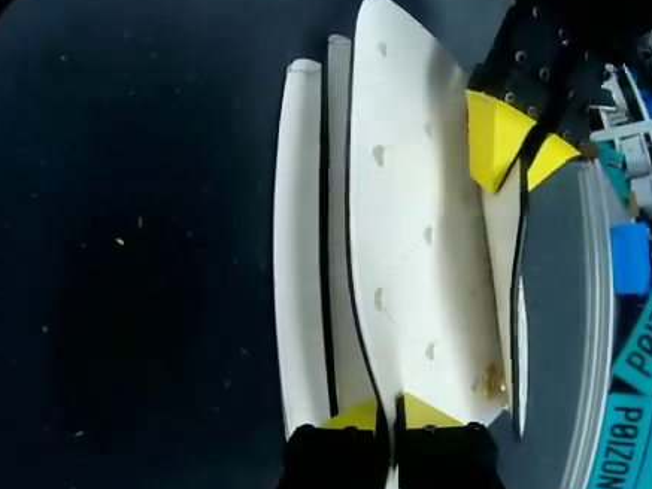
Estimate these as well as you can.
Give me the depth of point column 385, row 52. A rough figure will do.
Maybe 12 cm.
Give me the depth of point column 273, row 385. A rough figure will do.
Maybe 12 cm.
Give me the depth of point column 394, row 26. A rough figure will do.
Maybe 12 cm.
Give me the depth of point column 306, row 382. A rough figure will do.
Maybe 12 cm.
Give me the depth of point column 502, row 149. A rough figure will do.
Maybe 11 cm.
